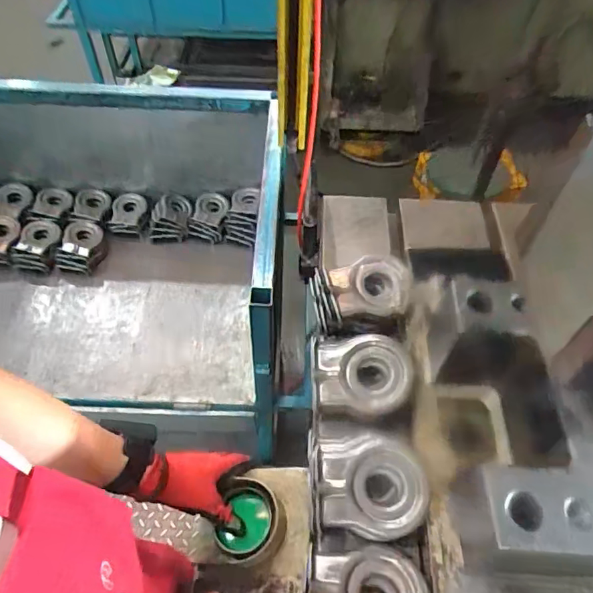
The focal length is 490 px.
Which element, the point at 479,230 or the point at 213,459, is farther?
the point at 479,230

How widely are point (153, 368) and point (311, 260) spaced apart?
0.479m

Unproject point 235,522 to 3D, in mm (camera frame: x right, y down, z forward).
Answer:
(-68, 252, 545)

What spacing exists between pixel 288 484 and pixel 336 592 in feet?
0.450

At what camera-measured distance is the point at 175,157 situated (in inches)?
46.66

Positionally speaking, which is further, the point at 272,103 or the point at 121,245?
the point at 121,245

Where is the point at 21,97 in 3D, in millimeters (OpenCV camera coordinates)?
(-556, -404, 990)

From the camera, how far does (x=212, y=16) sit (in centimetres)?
159.4

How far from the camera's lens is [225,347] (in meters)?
1.130

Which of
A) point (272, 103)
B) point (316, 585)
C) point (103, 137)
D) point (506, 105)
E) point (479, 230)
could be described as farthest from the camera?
point (506, 105)

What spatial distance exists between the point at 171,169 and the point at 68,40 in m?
0.936

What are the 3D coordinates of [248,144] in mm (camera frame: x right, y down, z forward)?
(-111, -354, 1140)

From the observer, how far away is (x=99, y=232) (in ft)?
3.991

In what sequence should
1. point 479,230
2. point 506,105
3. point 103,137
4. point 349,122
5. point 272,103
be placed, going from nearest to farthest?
point 479,230 → point 272,103 → point 103,137 → point 506,105 → point 349,122

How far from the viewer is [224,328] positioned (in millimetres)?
1156

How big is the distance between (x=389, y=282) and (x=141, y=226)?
31.35 inches

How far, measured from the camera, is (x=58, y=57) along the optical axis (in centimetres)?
178.0

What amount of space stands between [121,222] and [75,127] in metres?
0.240

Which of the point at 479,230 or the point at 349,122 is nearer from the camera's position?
the point at 479,230

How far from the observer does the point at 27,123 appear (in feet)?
3.685

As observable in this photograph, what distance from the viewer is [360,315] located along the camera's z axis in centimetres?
67.4

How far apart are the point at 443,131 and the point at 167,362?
1784 millimetres

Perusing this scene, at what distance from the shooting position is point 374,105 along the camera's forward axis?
89.64 inches
